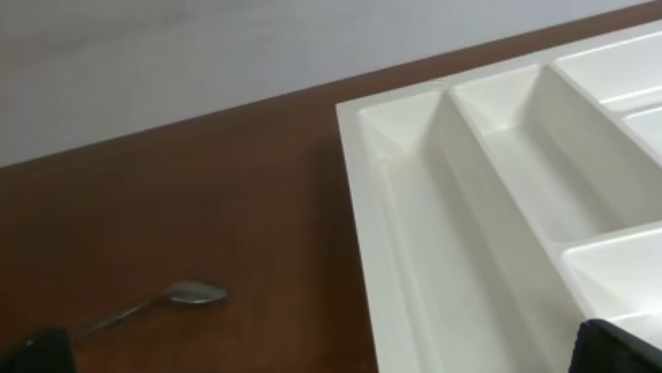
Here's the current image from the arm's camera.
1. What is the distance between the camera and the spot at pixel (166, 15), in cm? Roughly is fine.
55 cm
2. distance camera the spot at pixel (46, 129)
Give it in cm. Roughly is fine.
61 cm
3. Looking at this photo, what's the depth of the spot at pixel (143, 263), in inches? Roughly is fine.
16 in
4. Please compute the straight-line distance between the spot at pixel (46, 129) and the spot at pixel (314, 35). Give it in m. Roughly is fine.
0.33 m
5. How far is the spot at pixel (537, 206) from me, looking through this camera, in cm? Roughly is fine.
36 cm
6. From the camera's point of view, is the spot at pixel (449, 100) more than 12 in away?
yes
